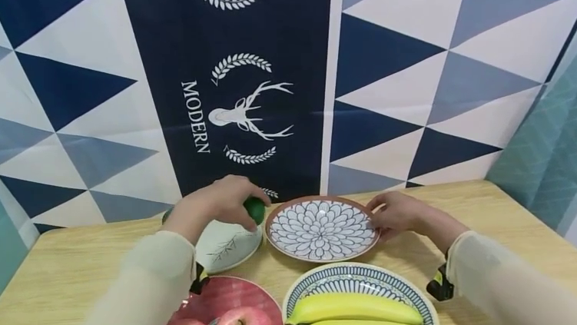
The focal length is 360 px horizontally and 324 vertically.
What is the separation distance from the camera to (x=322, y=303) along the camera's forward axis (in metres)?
0.51

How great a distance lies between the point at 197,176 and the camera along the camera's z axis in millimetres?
749

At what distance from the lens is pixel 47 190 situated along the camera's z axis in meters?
0.69

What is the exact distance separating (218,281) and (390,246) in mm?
306

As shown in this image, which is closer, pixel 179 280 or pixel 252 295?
pixel 179 280

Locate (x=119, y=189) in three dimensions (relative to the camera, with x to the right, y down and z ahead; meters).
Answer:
(-0.356, 0.059, 0.727)

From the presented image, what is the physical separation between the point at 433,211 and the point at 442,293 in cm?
12.5

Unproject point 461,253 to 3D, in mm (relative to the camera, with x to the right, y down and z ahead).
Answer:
(217, 128, 480)

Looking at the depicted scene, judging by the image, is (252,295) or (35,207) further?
(35,207)

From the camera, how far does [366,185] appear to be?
2.721 ft

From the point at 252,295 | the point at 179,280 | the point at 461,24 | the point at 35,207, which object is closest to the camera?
the point at 179,280

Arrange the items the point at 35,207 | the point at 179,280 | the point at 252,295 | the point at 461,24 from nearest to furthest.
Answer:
1. the point at 179,280
2. the point at 252,295
3. the point at 461,24
4. the point at 35,207

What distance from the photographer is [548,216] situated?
80.7 cm

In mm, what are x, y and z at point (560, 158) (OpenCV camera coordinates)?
(497, -4, 753)

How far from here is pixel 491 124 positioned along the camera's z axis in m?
0.73

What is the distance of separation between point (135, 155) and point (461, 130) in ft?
2.02

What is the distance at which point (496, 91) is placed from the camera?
68.8 centimetres

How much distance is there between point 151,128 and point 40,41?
0.722ft

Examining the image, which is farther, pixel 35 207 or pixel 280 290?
pixel 35 207

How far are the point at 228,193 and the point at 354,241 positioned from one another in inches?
11.01

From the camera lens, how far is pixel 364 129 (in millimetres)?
728

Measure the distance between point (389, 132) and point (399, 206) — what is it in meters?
0.21

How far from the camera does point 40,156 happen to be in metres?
0.64
